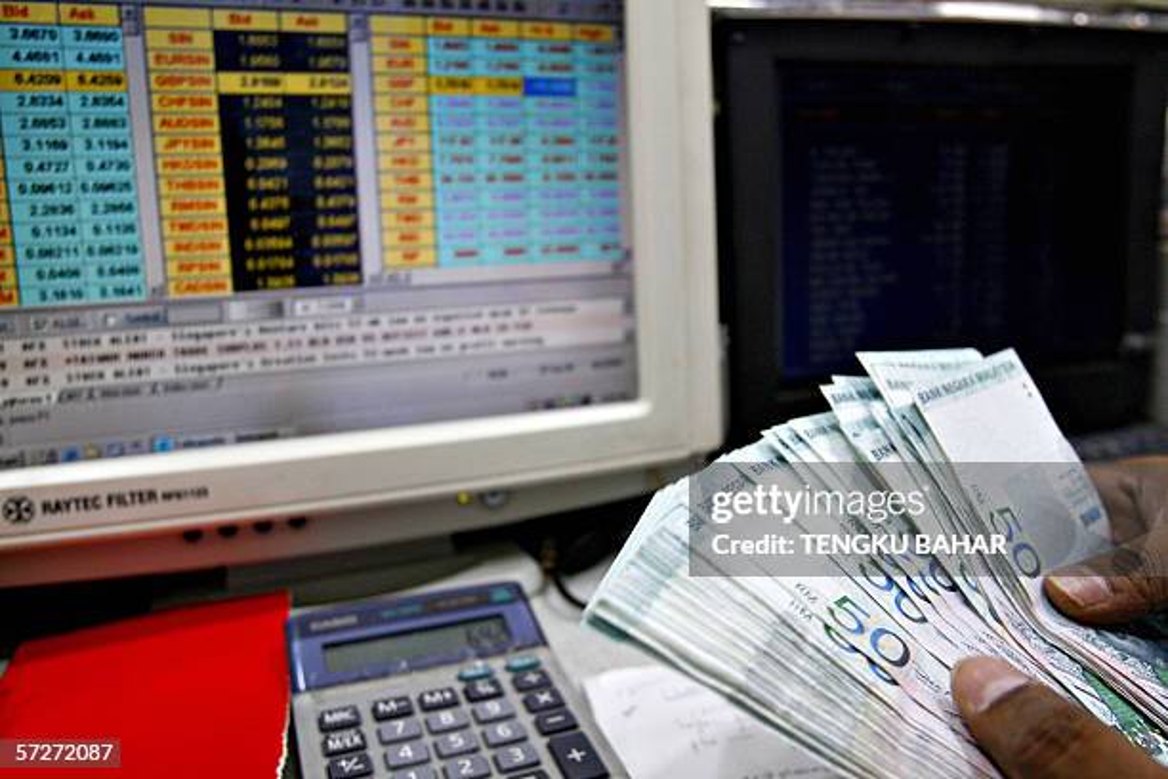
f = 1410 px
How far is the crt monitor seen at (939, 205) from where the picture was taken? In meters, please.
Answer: 1.131 m.
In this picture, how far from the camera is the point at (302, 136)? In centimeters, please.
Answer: 92.0 cm.
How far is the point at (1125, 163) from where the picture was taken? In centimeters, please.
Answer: 117.5 cm.
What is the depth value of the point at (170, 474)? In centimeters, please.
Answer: 90.2 cm.
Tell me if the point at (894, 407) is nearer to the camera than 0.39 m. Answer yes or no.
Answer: No.
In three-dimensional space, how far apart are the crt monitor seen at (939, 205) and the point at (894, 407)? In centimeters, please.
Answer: 40.9 cm.
